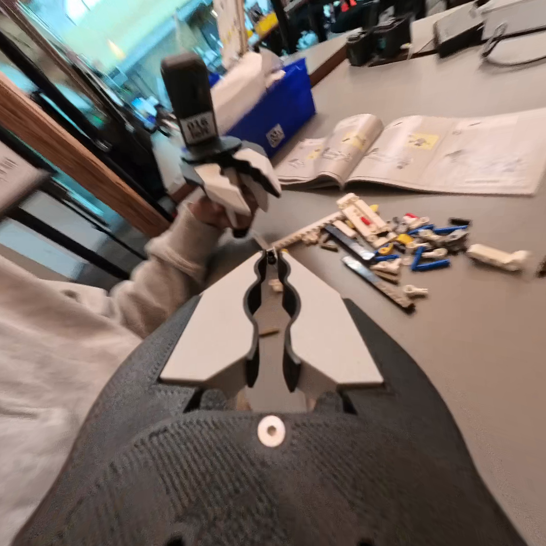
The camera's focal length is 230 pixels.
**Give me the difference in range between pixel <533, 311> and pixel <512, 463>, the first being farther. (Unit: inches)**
about 1.2 in

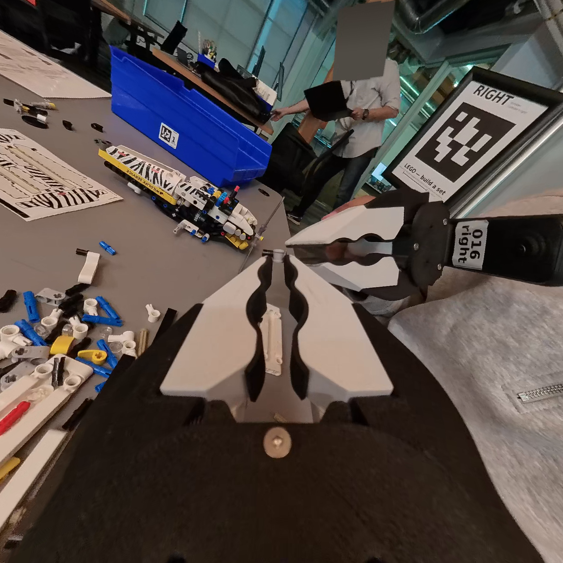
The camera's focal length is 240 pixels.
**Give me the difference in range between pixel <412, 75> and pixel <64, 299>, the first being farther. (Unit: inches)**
about 165.8 in

